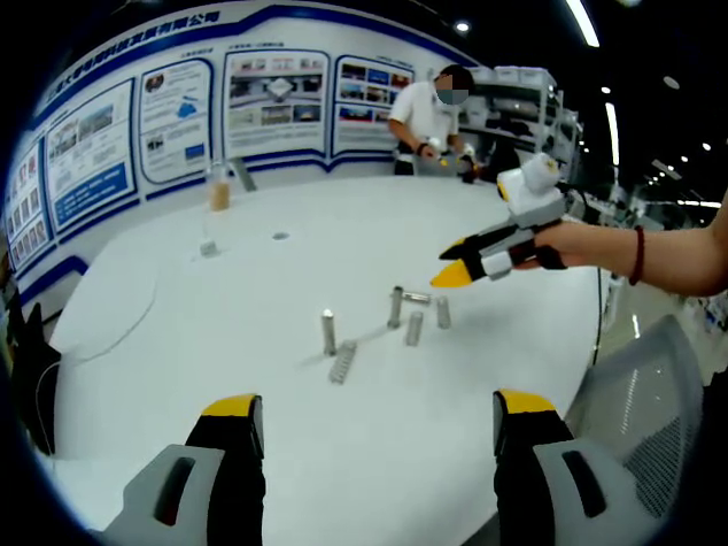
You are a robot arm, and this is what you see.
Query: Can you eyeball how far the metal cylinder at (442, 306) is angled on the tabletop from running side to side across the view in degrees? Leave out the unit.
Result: 82
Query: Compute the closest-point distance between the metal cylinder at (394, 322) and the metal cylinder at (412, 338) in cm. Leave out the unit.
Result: 1.1
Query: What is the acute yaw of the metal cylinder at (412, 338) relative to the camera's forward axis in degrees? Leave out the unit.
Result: 18
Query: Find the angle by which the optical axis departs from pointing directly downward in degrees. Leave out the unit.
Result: 58
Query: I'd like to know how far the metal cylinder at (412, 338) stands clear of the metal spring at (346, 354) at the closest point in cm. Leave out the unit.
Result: 6.0
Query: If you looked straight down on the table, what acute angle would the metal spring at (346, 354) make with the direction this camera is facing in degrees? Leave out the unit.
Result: 16
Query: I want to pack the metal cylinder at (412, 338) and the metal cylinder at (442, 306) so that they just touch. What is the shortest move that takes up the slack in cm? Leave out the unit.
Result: 1.9
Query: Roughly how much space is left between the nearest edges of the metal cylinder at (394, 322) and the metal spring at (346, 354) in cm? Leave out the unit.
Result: 4.9
